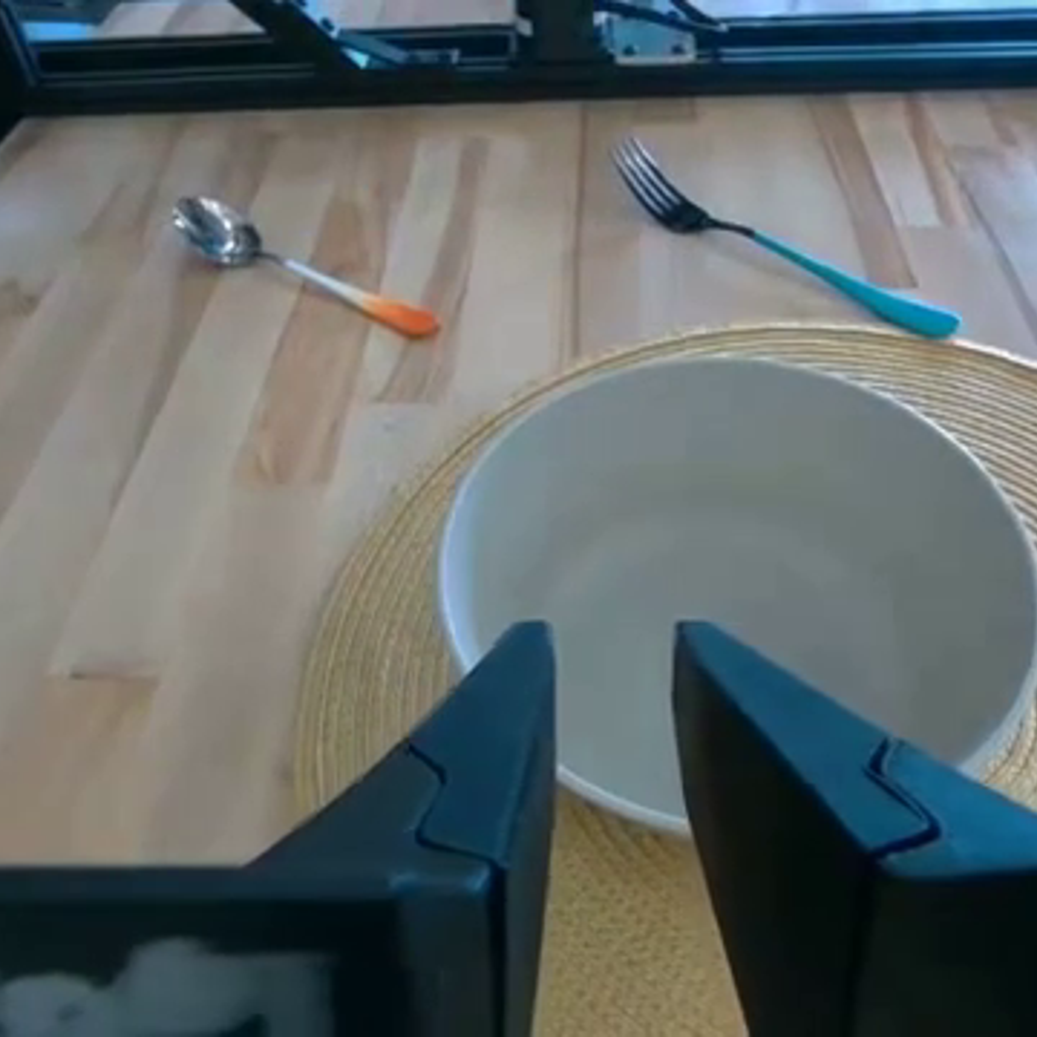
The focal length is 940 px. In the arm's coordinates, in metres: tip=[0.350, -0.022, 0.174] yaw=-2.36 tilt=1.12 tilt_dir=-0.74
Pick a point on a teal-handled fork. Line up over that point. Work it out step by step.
Teal-handled fork: pixel (666, 203)
Where the gripper would land: below the image
Error right in the image: about 0.039 m
Error up in the image: about 0.403 m
Image right, in the arm's axes = (cos(yaw), sin(yaw)) = (cos(-2.36), sin(-2.36)) = (-0.710, -0.704)
Image up, in the arm's axes = (-sin(yaw), cos(yaw)) = (0.704, -0.710)
Move = error right * image right + error up * image up = 0.039 * (-0.710, -0.704) + 0.403 * (0.704, -0.710) = (0.256, -0.314) m
New position = tip + move = (0.350, -0.022) + (0.256, -0.314) = (0.606, -0.336) m
Distance to move = sqrt(0.256^2 + (-0.314)^2) = 0.405 m
Lined up already (within 0.02 m)? 0.405 >= 0.02, so no
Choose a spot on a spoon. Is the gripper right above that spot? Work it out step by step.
Spoon: pixel (217, 229)
Where the gripper would land: below the image
Error right in the image: about -0.192 m
Error up in the image: about 0.374 m
Image right, in the arm's axes = (cos(yaw), sin(yaw)) = (cos(-2.36), sin(-2.36)) = (-0.710, -0.704)
Image up, in the arm's axes = (-sin(yaw), cos(yaw)) = (0.704, -0.710)
Move = error right * image right + error up * image up = -0.192 * (-0.710, -0.704) + 0.374 * (0.704, -0.710) = (0.400, -0.130) m
New position = tip + move = (0.350, -0.022) + (0.400, -0.130) = (0.750, -0.152) m
Distance to move = sqrt(0.400^2 + (-0.130)^2) = 0.421 m
Lined up (within 0.02 m)? 0.421 >= 0.02, so no
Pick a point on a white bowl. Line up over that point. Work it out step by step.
White bowl: pixel (724, 491)
Where the gripper would land: below the image
Error right in the image: about 0.041 m
Error up in the image: about 0.179 m
Image right, in the arm's axes = (cos(yaw), sin(yaw)) = (cos(-2.36), sin(-2.36)) = (-0.710, -0.704)
Image up, in the arm's axes = (-sin(yaw), cos(yaw)) = (0.704, -0.710)
Move = error right * image right + error up * image up = 0.041 * (-0.710, -0.704) + 0.179 * (0.704, -0.710) = (0.097, -0.156) m
New position = tip + move = (0.350, -0.022) + (0.097, -0.156) = (0.447, -0.178) m
Distance to move = sqrt(0.097^2 + (-0.156)^2) = 0.184 m
Lined up already (within 0.02 m)? 0.184 >= 0.02, so no
